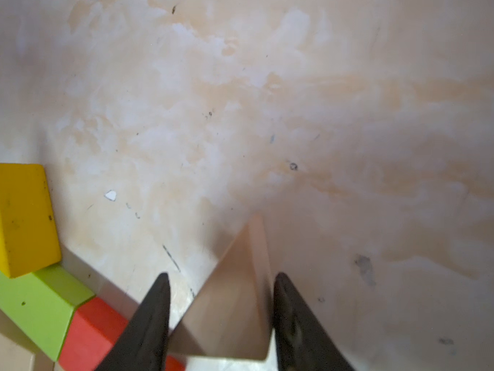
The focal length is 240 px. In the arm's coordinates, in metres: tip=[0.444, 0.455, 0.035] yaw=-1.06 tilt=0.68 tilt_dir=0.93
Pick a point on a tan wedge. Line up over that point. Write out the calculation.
Tan wedge: pixel (230, 306)
Where the gripper would land: (216, 290)
Error right in the image ≈ 0.009 m
Error up in the image ≈ 0.000 m
Image right, in the arm's axes = (cos(yaw), sin(yaw)) = (cos(-1.06), sin(-1.06)) = (0.489, -0.872)
Image up, in the arm's axes = (-sin(yaw), cos(yaw)) = (0.872, 0.489)
Move = error right × image right + error up × image up = 0.009 × (0.489, -0.872) + 0.000 × (0.872, 0.489) = (0.004, -0.008) m
Goal = tip + move = (0.444, 0.455) + (0.004, -0.008) = (0.448, 0.447) m
Length of the move = √(0.004² + (-0.008)²) = 0.009 m
Already lined up (within 0.02 m)? 0.009 < 0.02, so yes
